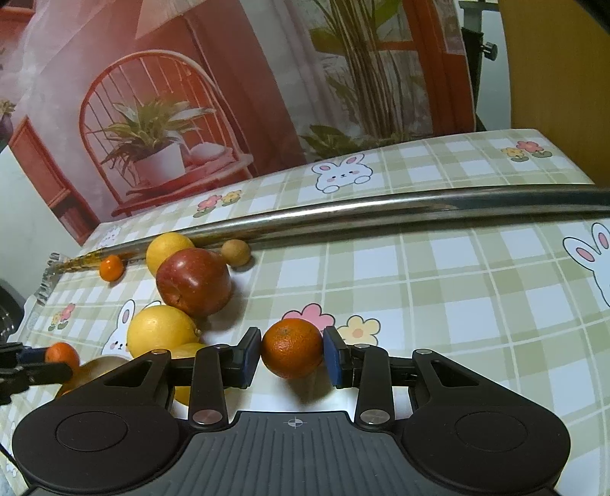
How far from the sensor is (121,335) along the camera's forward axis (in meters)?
0.269

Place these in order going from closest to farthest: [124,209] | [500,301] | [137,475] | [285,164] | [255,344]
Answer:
[137,475] < [255,344] < [500,301] < [285,164] < [124,209]

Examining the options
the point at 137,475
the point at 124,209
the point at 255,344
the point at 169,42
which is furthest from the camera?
the point at 124,209

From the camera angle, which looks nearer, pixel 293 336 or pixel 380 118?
pixel 293 336

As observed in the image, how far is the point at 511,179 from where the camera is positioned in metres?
0.221

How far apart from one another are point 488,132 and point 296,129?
36.6cm

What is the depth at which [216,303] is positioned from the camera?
22.1cm

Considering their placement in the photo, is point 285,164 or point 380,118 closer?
point 380,118

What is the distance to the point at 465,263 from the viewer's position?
18.5 cm

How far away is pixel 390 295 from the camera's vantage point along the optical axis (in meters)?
0.194

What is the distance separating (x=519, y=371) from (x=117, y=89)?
757mm

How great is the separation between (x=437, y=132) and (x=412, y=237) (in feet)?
1.317

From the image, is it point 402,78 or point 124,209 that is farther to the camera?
point 124,209

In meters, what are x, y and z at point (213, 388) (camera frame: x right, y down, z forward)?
(-0.021, 0.032, 0.068)

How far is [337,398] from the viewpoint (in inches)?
6.23

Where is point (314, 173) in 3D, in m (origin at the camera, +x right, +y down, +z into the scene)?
(0.029, -0.122, 0.355)

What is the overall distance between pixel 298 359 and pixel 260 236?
161 millimetres

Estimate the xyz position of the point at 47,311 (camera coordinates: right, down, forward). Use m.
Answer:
(-0.468, 0.083, 0.394)

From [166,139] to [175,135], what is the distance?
2.6 centimetres

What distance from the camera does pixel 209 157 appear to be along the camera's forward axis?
1.920ft

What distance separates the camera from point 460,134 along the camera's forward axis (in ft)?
1.026

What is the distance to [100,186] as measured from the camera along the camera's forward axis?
639 millimetres

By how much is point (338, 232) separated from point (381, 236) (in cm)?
4.1
